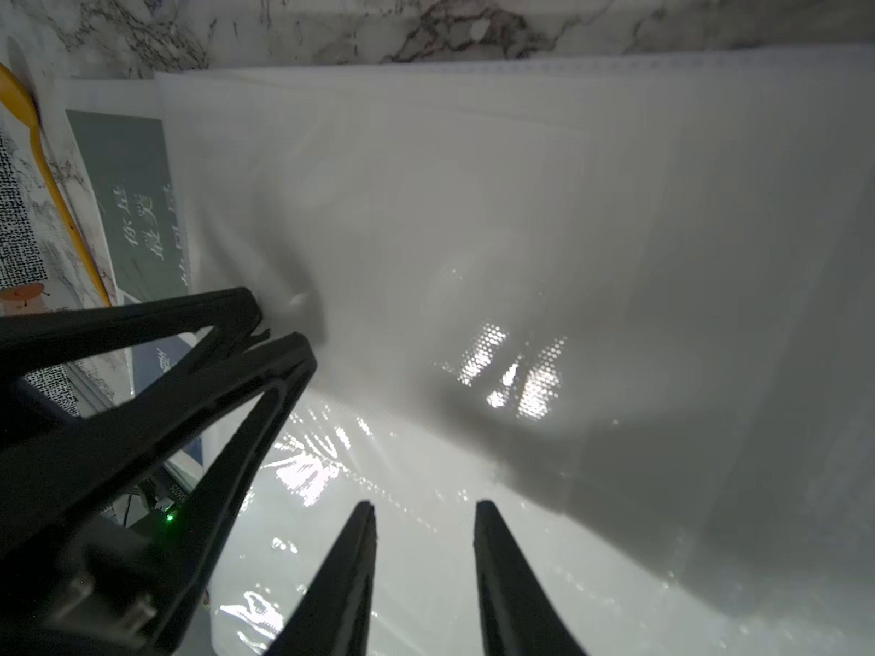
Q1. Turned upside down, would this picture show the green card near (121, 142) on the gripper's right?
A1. yes

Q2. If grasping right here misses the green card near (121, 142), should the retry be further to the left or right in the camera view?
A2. left

